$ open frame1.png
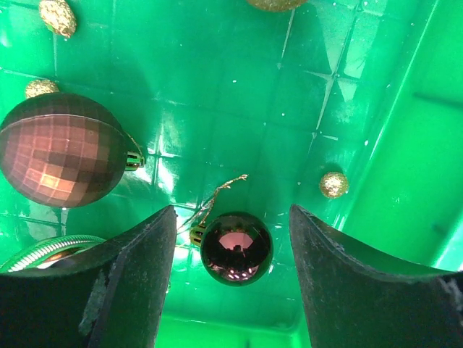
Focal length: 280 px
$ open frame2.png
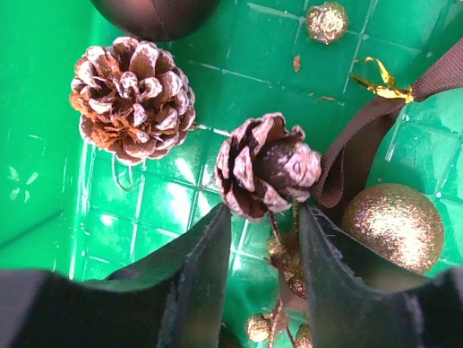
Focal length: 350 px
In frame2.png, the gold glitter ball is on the right.
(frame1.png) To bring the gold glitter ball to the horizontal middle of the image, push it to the left.
